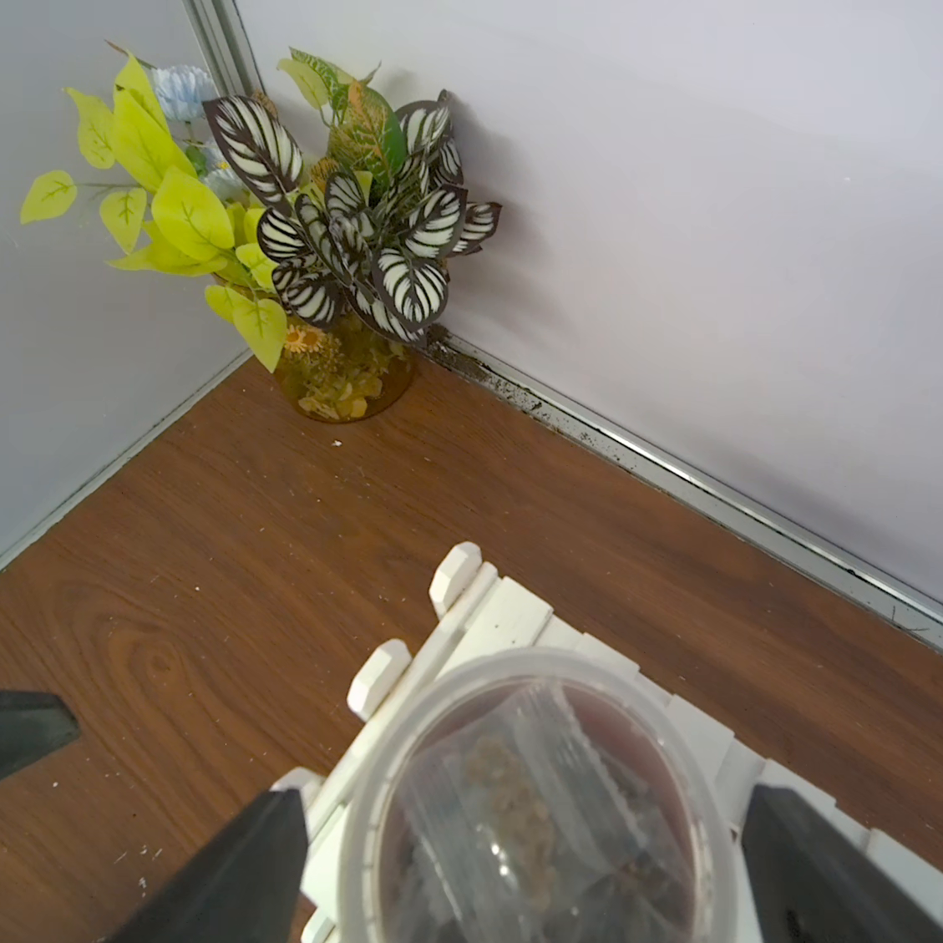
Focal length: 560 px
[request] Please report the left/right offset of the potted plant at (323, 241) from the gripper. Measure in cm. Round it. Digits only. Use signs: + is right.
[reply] -12
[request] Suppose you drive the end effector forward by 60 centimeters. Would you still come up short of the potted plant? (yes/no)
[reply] no
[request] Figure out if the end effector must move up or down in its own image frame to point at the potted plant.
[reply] up
